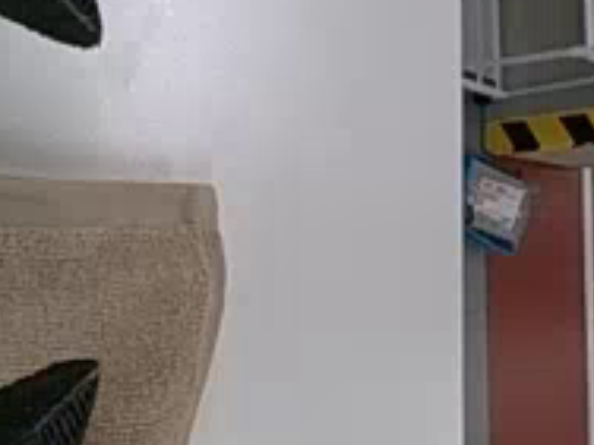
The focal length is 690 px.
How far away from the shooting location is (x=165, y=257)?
0.257 m

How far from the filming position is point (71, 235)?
23.4 cm

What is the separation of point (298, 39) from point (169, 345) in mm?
151

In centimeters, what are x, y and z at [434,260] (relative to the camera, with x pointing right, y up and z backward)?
(8.1, -2.2, -39.6)

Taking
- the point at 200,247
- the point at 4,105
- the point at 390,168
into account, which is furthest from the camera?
the point at 390,168

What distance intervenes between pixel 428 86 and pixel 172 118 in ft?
0.593

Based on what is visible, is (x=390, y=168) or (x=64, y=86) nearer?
(x=64, y=86)

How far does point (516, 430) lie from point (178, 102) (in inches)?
91.22

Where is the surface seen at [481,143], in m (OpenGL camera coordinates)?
(0.574, 0.245, -2.073)

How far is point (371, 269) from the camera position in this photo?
35.5 cm

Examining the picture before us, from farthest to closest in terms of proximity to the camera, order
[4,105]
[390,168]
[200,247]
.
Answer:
1. [390,168]
2. [200,247]
3. [4,105]

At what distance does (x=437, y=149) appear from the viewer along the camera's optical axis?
399 mm

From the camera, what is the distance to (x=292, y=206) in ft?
1.030

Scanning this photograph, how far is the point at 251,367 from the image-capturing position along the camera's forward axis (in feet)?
0.974

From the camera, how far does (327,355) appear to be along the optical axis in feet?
1.082

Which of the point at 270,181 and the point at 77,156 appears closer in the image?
the point at 77,156

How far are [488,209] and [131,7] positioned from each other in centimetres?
175.6

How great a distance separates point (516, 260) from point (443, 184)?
205.8 centimetres

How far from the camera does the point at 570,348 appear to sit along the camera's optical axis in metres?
2.654

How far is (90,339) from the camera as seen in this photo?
0.239m

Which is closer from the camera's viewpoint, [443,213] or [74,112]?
[74,112]

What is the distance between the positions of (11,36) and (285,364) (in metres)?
0.173

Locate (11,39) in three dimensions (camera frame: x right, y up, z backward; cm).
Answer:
(-8.9, 5.8, -22.2)
